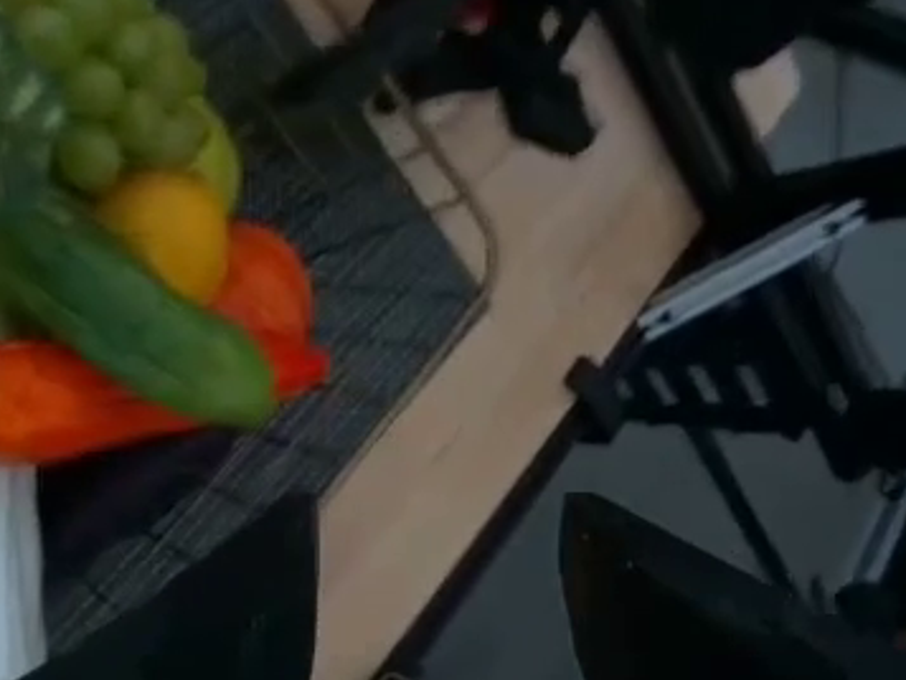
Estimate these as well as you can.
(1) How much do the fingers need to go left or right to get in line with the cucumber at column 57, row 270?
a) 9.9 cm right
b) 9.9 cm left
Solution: b
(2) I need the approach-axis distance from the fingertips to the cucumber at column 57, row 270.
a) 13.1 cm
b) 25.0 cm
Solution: a
